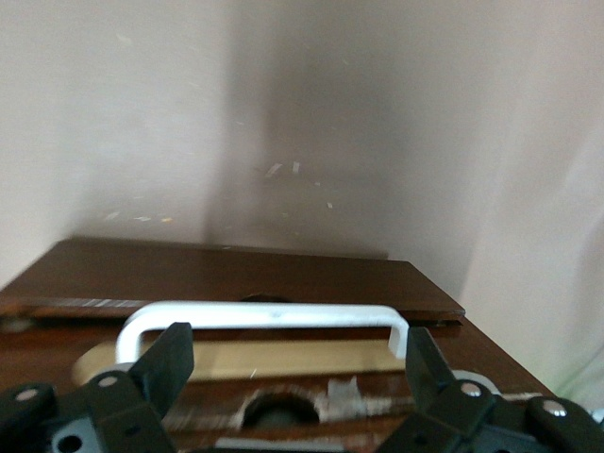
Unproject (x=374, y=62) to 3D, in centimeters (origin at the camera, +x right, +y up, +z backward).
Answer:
(6.0, 14.6, -31.7)

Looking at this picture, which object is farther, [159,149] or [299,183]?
[299,183]

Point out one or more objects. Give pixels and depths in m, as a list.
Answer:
- thin pale strip (237, 359): 0.191 m
- white handle (265, 316): 0.200 m

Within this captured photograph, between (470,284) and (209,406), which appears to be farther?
(470,284)

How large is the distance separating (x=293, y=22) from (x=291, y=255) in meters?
0.199

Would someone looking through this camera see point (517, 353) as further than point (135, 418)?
Yes

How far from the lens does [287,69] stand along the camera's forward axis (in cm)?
30.3

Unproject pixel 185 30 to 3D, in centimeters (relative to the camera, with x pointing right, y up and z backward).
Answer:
(-9.1, 15.3, -27.7)

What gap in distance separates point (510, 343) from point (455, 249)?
0.570ft

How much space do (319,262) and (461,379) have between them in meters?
0.234

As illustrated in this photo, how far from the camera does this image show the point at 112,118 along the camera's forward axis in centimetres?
28.6

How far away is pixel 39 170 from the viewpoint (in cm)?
28.6

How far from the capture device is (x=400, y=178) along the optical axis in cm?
35.8

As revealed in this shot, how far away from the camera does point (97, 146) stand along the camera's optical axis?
0.951ft

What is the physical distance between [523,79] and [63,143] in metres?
0.415

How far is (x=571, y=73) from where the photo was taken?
1.190 feet

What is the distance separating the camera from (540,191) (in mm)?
401

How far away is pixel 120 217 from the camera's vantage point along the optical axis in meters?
0.311
